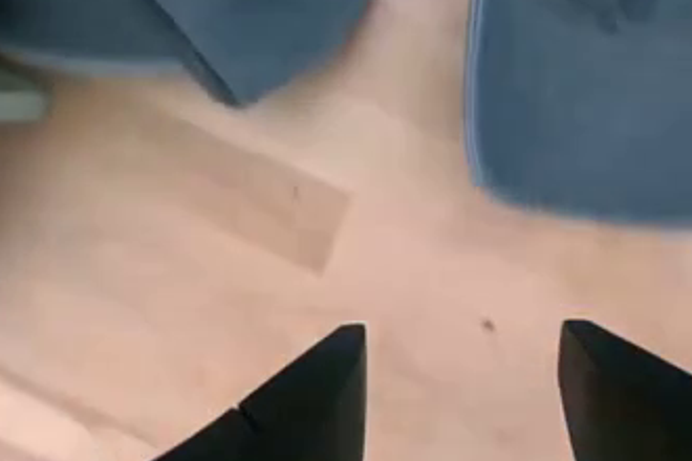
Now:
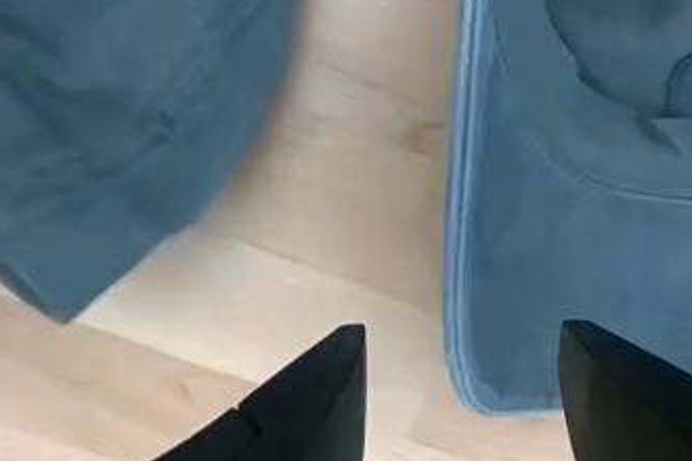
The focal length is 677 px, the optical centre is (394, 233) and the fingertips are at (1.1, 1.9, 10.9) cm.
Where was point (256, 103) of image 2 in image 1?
out of view
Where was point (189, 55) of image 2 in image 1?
out of view
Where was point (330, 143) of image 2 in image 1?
[401, 31]
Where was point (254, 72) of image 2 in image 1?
out of view
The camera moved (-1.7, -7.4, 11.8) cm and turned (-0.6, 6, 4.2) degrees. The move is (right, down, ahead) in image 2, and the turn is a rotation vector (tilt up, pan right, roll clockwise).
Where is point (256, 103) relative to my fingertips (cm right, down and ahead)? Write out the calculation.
In image 1: out of view, so can't triangulate
Depth by eye ≈ 19.3 cm
Right of the camera = (x − centre x) × depth / focal length = (256 − 394) × 19.3 / 677 = -3.9 cm
Down from the camera = (y − centre y) × depth / focal length = (103 − 233) × 19.3 / 677 = -3.7 cm
From the fingertips = (right, down, depth) − fingertips = (-3.9, -3.7, 19.3) − (1.1, 1.9, 10.9) = (-5.0, -5.6, 8.4) cm
Would the fingertips close on that exact spot? no
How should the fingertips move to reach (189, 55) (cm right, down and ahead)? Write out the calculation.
In image 1: out of view, so can't triangulate
Depth by eye ≈ 18.2 cm
Right of the camera = (x − centre x) × depth / focal length = (189 − 394) × 18.2 / 677 = -5.5 cm
Down from the camera = (y − centre y) × depth / focal length = (55 − 233) × 18.2 / 677 = -4.8 cm
From the fingertips = (right, down, depth) − fingertips = (-5.5, -4.8, 18.2) − (1.1, 1.9, 10.9) = (-6.6, -6.7, 7.3) cm
Would the fingertips close on that exact spot? no
